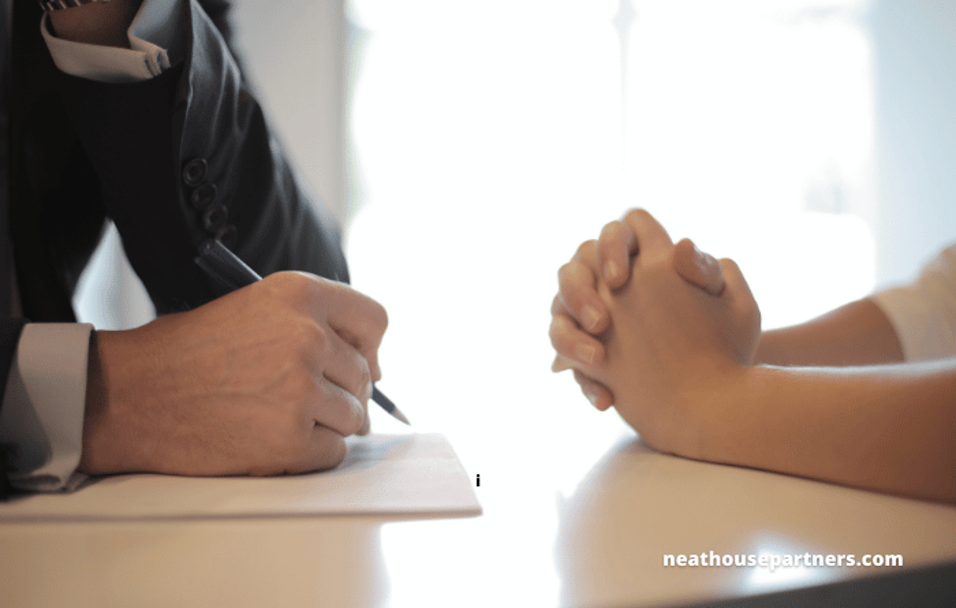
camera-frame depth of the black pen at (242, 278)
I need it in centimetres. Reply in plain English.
The black pen at (242, 278) lies at roughly 26.7 cm from the camera.
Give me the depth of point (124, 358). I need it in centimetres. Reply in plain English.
Judging by eye, point (124, 358) is 23.6 cm from the camera.
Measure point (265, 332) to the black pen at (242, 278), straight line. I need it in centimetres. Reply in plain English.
The distance of point (265, 332) from the black pen at (242, 278) is about 4.3 cm.
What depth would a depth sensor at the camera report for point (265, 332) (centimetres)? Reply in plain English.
Relative to the camera, point (265, 332) sits at a depth of 23.4 cm.
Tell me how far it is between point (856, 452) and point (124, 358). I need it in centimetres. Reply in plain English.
Point (856, 452) and point (124, 358) are 24.2 cm apart.
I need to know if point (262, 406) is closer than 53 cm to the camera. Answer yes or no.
yes
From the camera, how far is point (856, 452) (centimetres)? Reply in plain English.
In camera coordinates, point (856, 452) has a depth of 20.5 cm.
